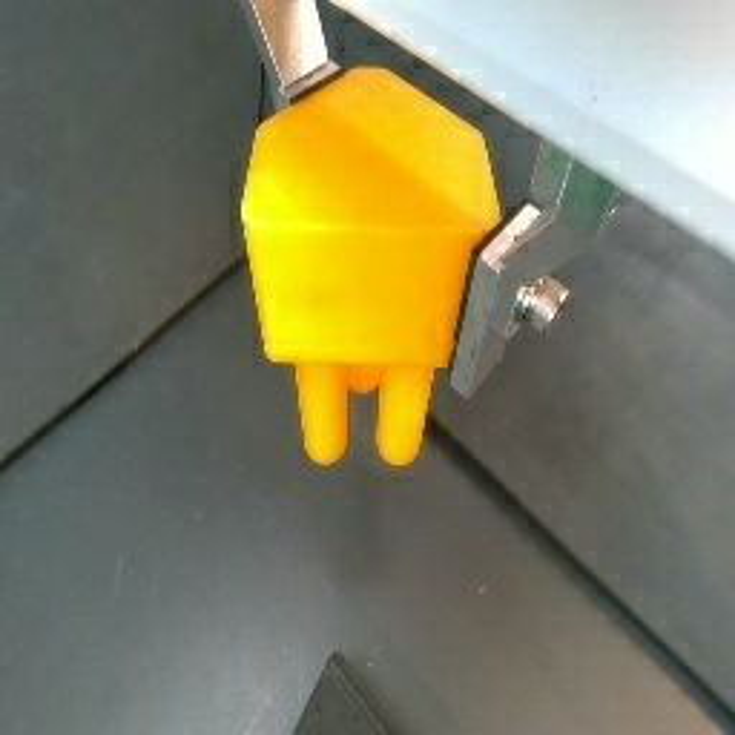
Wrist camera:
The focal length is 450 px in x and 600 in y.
Find the distance between the point at (701, 308) and the point at (679, 357). Use millimetres.
Answer: 20 millimetres
Find the distance between the point at (53, 93) and the point at (578, 348). Use millimetres.
Answer: 330 millimetres
Find the distance between the point at (483, 581) and the point at (302, 320). Use millimetres.
Answer: 180 millimetres
What's the range from the camera to the point at (701, 308), in millimetres?
Answer: 221 millimetres
Check whether the distance from the camera to the point at (53, 93) exceeds 650 millimetres.
Answer: nope
Along the viewing direction, how far away is the point at (483, 581), in millimetres?
Answer: 252 millimetres
